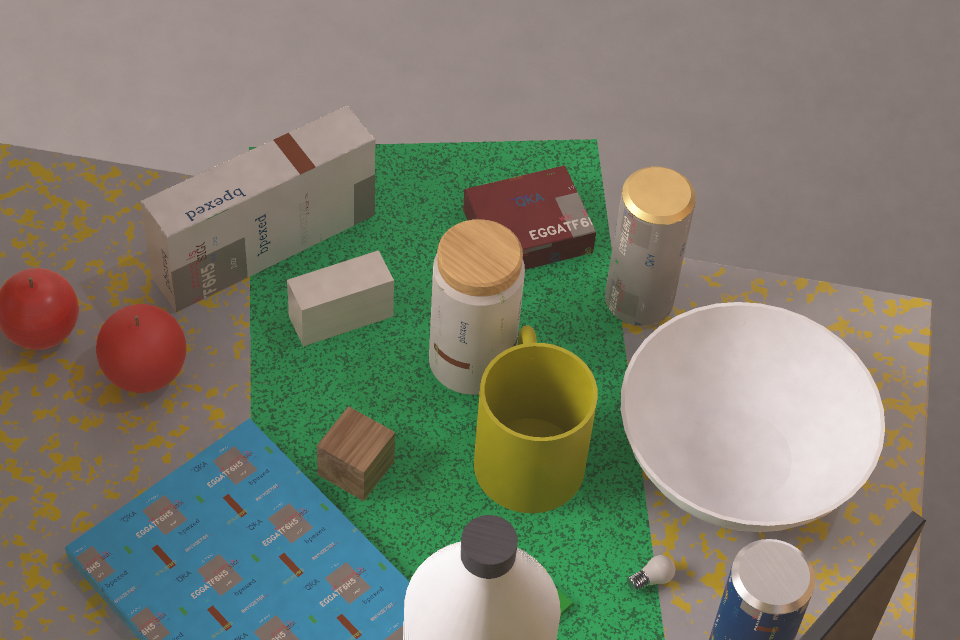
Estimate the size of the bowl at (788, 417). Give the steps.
Physical span ≈ 18.4 cm
Edge pixels: (622, 417), (883, 417)
Span in the image = 883 − 622 = 261 px
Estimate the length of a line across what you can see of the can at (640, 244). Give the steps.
Physical span ≈ 5.2 cm
Edge pixels: (614, 239), (684, 253)
Span in the image = √((684 − 614)² + (253 − 239)²) = 71 px
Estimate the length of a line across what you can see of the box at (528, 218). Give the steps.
Physical span ≈ 7.4 cm
Edge pixels: (518, 176), (540, 265)
Span in the image = √((540 − 518)² + (265 − 176)²) = 92 px
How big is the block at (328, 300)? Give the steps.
Physical span ≈ 8.2 cm
Edge pixels: (289, 314), (393, 280)
Span in the image = √((393 − 289)² + (314 − 280)²) = 109 px
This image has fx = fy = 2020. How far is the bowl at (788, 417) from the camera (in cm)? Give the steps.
Distance from the camera = focal length × physical span / span in the image = 2020 × 18.4 / 261 = 142.4 cm
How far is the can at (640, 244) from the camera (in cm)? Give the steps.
Distance from the camera = focal length × physical span / span in the image = 2020 × 5.2 / 71 = 147.9 cm
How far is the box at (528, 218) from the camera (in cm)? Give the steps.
Distance from the camera = focal length × physical span / span in the image = 2020 × 7.4 / 92 = 162.5 cm
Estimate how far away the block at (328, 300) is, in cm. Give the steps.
Distance from the camera = focal length × physical span / span in the image = 2020 × 8.2 / 109 = 152.0 cm
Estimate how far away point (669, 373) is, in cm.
147.6
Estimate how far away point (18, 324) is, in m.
1.459
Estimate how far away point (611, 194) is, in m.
2.564
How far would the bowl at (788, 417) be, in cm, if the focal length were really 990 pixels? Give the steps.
Distance from the camera = focal length × physical span / span in the image = 990 × 18.4 / 261 = 69.8 cm
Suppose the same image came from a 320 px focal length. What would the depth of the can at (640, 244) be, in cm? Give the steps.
Distance from the camera = focal length × physical span / span in the image = 320 × 5.2 / 71 = 23.4 cm
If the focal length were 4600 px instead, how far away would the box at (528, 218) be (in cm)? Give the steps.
Distance from the camera = focal length × physical span / span in the image = 4600 × 7.4 / 92 = 370.0 cm
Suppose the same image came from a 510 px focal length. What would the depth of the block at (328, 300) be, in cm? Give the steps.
Distance from the camera = focal length × physical span / span in the image = 510 × 8.2 / 109 = 38.4 cm
